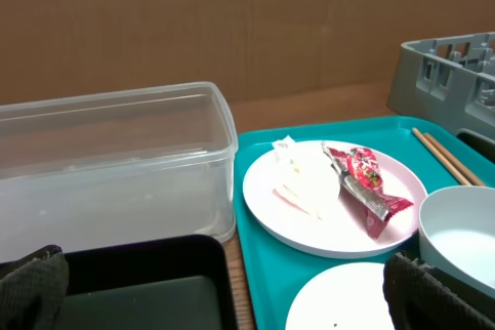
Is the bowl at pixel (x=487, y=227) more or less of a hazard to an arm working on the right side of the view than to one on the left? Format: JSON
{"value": "more"}
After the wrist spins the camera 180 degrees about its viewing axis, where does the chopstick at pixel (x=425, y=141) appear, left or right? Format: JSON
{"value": "left"}
